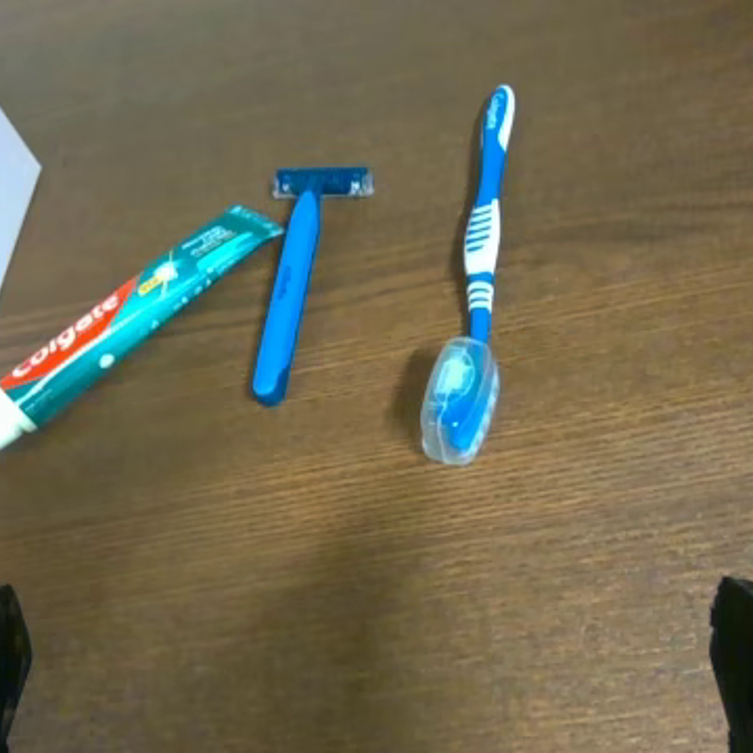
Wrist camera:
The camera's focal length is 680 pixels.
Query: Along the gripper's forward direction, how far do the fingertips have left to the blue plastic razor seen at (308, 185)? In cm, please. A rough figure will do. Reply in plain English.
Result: About 23 centimetres.
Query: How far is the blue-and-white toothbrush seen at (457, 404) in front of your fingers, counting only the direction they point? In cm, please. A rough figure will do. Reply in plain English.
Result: Approximately 11 centimetres.
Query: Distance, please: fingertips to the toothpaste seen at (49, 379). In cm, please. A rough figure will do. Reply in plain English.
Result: Something like 19 centimetres.
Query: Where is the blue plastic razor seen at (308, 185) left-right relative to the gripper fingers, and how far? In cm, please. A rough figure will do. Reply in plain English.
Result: My estimate is 2 centimetres left.
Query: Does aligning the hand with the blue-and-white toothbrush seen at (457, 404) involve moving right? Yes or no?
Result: yes
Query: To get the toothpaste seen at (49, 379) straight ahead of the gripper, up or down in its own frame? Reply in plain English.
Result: It's down in the gripper's frame.
